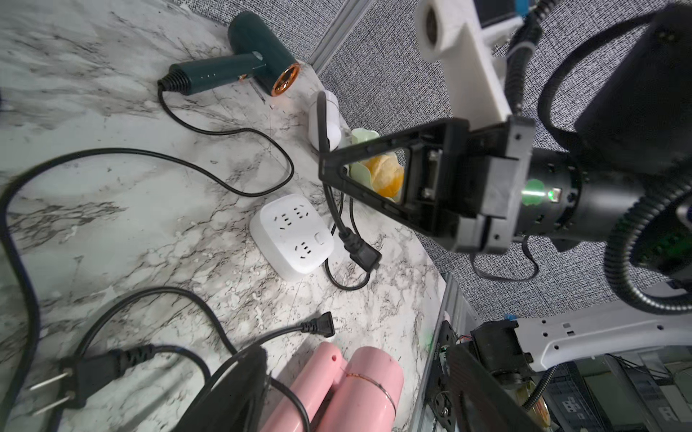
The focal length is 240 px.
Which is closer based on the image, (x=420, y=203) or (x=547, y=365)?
(x=420, y=203)

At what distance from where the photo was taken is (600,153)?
13.3cm

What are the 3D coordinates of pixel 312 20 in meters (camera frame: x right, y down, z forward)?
(-0.106, -0.484, 0.624)

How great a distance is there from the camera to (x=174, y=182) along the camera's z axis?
251 mm

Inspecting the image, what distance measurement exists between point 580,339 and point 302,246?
0.381 meters

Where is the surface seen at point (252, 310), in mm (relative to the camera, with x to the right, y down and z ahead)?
(-104, 88, 249)

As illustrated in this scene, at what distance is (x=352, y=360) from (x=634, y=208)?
258 millimetres

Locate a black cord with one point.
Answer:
[332,209]

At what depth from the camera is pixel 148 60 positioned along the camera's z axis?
296mm

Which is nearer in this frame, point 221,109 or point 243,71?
point 221,109

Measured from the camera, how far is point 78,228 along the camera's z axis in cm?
18.2

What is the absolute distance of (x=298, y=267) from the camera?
28.1 cm

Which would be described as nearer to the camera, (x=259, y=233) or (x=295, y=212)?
(x=259, y=233)

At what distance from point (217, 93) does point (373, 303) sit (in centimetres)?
38.6

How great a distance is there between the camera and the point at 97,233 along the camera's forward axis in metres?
0.189

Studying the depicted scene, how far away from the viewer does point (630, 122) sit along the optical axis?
0.392 feet

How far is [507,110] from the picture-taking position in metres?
0.120

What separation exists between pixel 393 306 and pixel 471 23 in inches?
15.51
